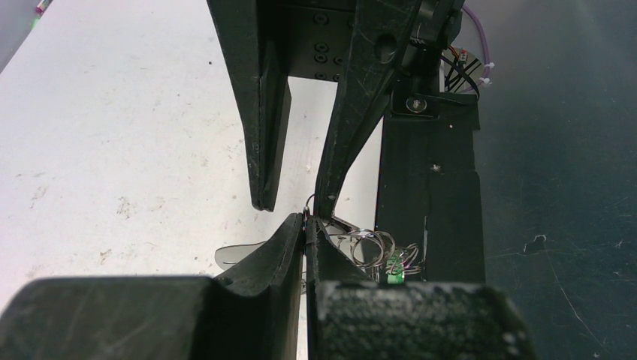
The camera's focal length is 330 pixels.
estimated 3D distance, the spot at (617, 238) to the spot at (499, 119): 20.4 cm
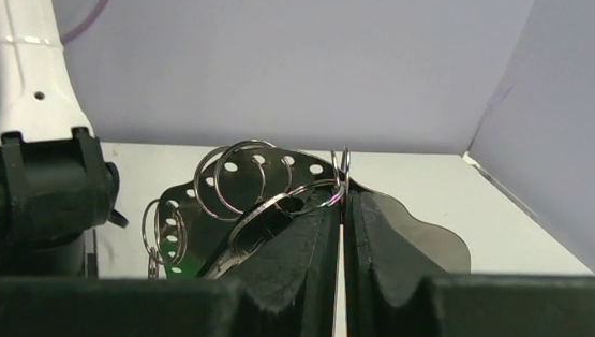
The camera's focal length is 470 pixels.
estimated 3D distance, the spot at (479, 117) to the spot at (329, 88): 38.7 cm
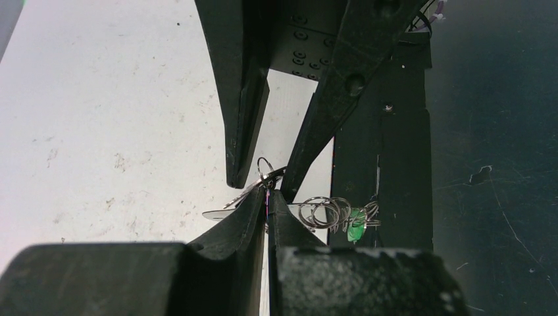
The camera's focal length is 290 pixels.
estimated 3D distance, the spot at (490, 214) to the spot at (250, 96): 37.4 cm
